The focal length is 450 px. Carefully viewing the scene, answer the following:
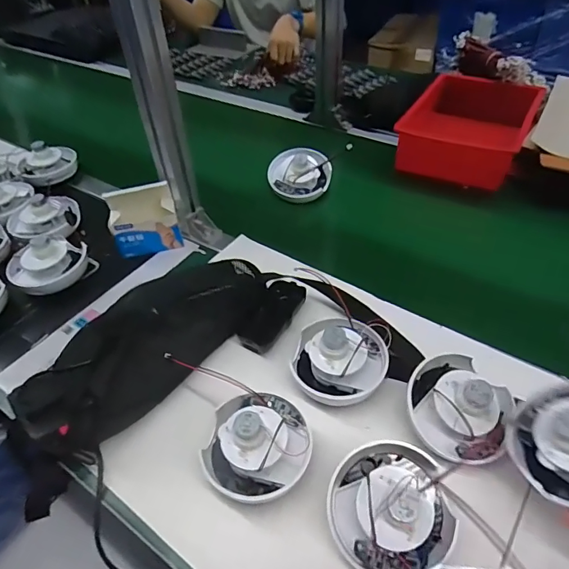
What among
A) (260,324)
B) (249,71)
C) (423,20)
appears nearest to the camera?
(260,324)

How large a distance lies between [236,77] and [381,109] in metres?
0.435

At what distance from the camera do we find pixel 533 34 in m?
1.761

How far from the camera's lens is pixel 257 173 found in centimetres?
78.0

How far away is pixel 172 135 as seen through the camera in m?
0.632

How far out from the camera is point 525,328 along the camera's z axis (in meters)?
0.773

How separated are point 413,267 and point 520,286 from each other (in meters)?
0.186

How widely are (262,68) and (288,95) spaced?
14.3 cm

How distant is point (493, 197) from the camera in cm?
79.5

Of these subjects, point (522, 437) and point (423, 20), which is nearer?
point (522, 437)

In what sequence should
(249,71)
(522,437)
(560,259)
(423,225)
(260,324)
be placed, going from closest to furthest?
(522,437)
(260,324)
(560,259)
(423,225)
(249,71)

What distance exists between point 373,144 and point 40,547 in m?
0.929

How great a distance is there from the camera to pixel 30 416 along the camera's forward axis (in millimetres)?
465

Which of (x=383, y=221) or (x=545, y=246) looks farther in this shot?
(x=383, y=221)

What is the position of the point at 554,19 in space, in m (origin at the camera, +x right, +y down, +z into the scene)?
(1.006, -0.985, 1.681)

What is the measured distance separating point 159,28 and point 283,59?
720 millimetres

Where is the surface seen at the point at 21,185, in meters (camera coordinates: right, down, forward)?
(-0.475, -0.178, 0.814)

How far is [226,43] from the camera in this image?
4.918 ft

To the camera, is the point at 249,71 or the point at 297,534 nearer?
the point at 297,534

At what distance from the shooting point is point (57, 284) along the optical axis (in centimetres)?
64.8

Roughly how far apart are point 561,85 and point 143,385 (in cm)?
95.1

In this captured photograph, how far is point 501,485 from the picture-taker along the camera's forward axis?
1.415 feet

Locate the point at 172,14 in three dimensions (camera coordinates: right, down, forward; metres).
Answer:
(-0.325, -0.787, 1.315)
